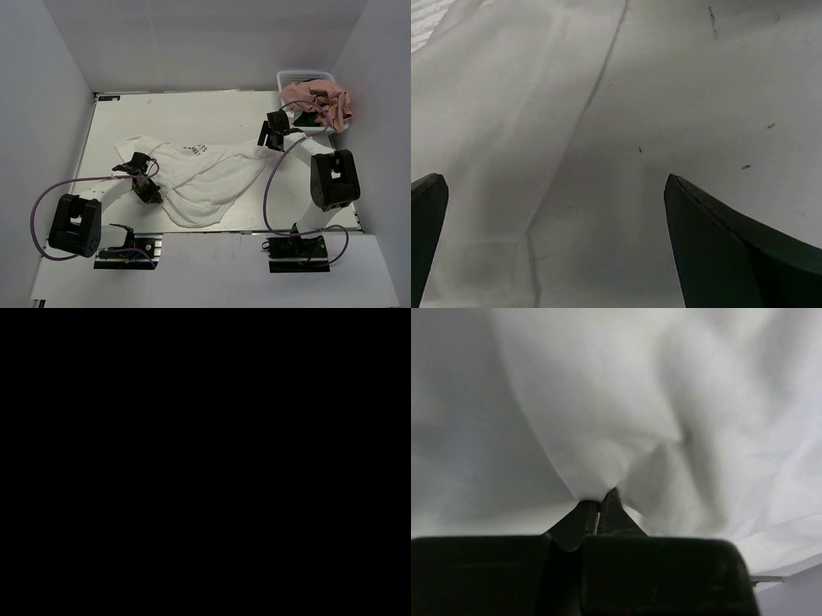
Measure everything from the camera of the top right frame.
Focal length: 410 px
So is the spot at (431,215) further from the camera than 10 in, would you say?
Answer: no
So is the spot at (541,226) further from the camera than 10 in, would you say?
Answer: no
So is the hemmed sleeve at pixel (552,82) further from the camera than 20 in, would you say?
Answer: no
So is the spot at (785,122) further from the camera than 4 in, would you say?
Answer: yes
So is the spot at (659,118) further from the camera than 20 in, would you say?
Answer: no
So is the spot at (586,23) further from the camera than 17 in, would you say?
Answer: no
